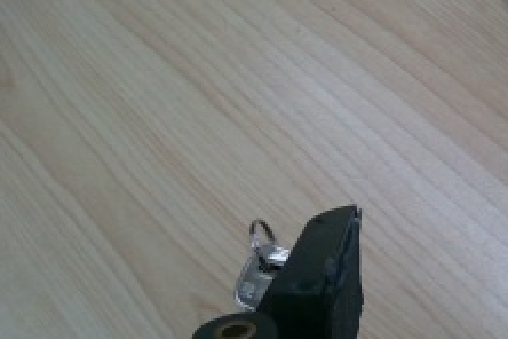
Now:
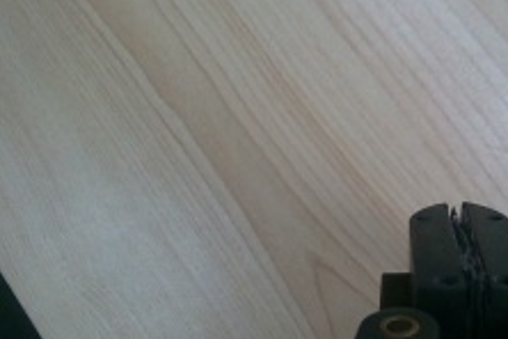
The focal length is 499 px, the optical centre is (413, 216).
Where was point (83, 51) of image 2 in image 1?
out of view
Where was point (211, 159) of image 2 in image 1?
[100, 225]
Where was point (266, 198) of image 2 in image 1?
[151, 252]
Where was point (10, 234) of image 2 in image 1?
out of view
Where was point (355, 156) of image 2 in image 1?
[232, 203]
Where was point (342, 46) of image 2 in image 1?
[216, 115]
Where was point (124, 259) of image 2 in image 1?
[10, 333]
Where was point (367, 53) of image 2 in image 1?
[238, 117]
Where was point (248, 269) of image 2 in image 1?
[133, 321]
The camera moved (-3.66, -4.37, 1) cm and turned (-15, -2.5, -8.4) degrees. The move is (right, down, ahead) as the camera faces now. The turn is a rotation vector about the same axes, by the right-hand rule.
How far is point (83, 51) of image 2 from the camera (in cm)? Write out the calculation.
In image 1: out of view, so can't triangulate
Depth by eye ≈ 19.0 cm
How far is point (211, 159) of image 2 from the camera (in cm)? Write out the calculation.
In image 1: (100, 225)
Lens distortion: small
With the camera's turn undone = (100, 225) rotated by (15, 2.5, 8.4) degrees = (129, 48)
Disparity in y = 48 - 159 = -111 px
Pixels from centre = 48 - 216 = -168 px
Depth = (focal length * move down - pixels from centre * move ahead) / disparity = (499 * (-4.37) - (-168) * 1) / (-111) = (-2180.63 - (-168)) / (-111) = -2012.63 / (-111) = 18.1 cm
